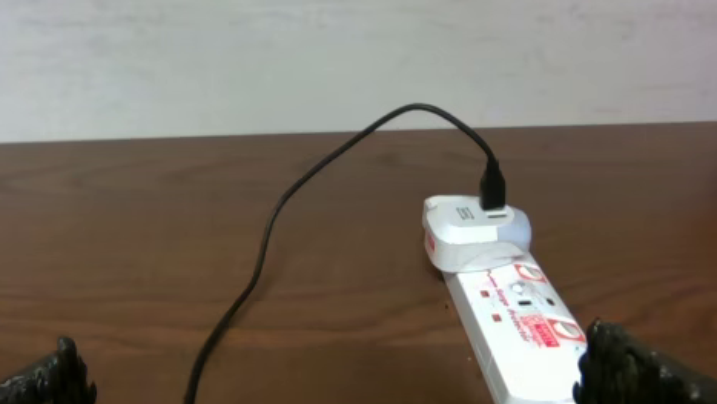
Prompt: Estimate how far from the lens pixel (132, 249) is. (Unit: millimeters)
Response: 404

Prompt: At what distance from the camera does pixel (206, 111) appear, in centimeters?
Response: 59.1

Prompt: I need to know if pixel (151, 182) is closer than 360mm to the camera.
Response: no

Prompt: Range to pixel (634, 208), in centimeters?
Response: 47.9

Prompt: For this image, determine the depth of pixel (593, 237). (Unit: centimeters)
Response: 43.6

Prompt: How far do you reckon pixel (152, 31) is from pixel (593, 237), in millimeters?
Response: 492

